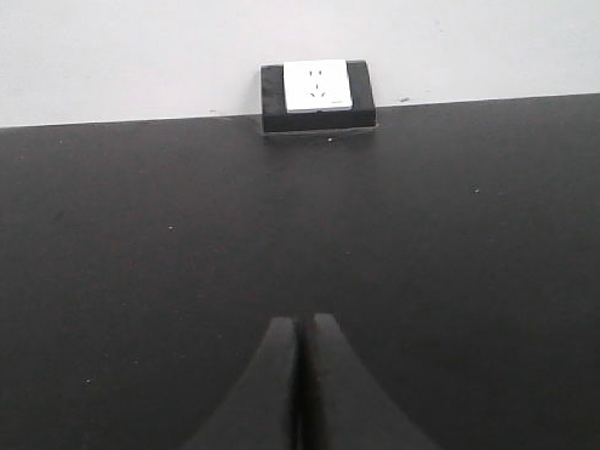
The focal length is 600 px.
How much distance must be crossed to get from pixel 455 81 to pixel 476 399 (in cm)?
59.5

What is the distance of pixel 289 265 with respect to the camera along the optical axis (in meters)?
0.474

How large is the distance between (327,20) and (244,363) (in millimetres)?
554

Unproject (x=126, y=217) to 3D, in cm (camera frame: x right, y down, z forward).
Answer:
(-16.5, -0.7, 56.3)

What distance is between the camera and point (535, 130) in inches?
28.46

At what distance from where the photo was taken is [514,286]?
0.432 meters

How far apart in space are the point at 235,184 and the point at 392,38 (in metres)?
0.341

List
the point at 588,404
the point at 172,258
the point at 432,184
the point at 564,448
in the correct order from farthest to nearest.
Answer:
the point at 432,184, the point at 172,258, the point at 588,404, the point at 564,448

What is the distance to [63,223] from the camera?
1.821 ft

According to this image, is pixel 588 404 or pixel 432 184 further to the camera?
pixel 432 184

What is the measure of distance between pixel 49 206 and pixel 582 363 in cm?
48.9

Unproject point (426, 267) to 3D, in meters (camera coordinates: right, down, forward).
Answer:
(0.098, 0.033, 0.461)

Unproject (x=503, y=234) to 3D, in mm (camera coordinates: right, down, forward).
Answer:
(172, 8, 500)

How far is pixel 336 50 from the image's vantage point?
806mm

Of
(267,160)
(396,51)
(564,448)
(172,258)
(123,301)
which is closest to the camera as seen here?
(564,448)

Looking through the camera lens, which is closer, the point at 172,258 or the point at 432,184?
the point at 172,258

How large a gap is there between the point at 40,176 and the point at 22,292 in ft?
0.811

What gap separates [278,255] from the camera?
488 mm

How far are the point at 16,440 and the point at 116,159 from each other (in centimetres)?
42.6

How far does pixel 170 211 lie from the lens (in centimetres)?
57.0

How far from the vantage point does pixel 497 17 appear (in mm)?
795

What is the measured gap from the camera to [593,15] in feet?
2.633

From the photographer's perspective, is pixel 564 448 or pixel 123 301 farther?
pixel 123 301
